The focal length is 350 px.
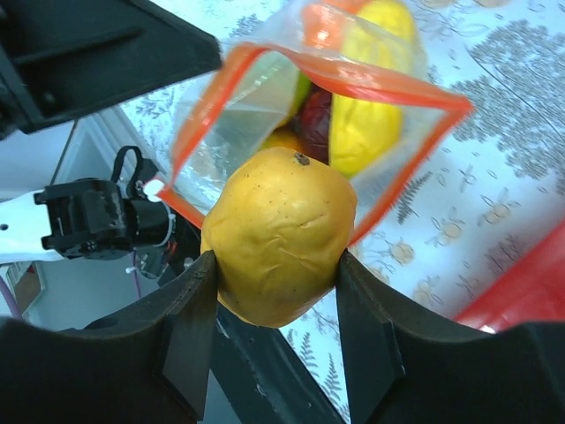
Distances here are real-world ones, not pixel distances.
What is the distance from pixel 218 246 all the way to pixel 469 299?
0.223 meters

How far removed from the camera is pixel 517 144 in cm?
24.7

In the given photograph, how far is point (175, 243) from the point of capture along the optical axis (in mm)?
454

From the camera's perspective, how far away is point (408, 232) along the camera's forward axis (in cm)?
29.1

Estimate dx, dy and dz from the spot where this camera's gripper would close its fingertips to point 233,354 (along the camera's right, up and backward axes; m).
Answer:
(-0.057, -0.144, -0.257)

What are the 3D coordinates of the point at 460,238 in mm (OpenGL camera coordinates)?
(138, -17, -269)

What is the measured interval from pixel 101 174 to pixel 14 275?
1.406 feet

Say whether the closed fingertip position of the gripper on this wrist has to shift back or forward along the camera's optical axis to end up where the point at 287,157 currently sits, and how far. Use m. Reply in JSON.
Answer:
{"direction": "back", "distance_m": 0.023}

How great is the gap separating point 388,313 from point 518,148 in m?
0.230

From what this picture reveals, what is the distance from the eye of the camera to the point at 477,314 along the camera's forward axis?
0.639 feet

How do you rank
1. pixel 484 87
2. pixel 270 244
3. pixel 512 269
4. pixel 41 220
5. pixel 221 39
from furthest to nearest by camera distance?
pixel 221 39, pixel 41 220, pixel 484 87, pixel 512 269, pixel 270 244

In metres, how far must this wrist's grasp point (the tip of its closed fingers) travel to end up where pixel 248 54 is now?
0.094

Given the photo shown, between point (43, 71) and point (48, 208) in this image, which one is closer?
point (43, 71)

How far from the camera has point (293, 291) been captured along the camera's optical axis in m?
0.123

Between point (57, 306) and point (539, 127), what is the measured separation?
795mm

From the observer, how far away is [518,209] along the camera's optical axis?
0.247 m

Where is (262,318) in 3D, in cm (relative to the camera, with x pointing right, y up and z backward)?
(-0.8, -3.9, -13.1)

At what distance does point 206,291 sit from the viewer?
0.107m

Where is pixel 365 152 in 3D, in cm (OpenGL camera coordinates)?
(5.4, 4.2, -22.8)

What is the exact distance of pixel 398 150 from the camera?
0.226 m

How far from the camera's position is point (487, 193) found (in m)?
0.258

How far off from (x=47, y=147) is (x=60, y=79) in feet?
1.990

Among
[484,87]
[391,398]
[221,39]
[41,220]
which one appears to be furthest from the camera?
[221,39]

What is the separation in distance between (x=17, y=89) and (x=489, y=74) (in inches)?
11.38

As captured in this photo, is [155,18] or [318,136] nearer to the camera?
[155,18]

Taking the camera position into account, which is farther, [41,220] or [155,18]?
[41,220]

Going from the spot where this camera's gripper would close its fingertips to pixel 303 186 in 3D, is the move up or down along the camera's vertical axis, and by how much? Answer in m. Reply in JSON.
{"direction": "up", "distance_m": 0.029}
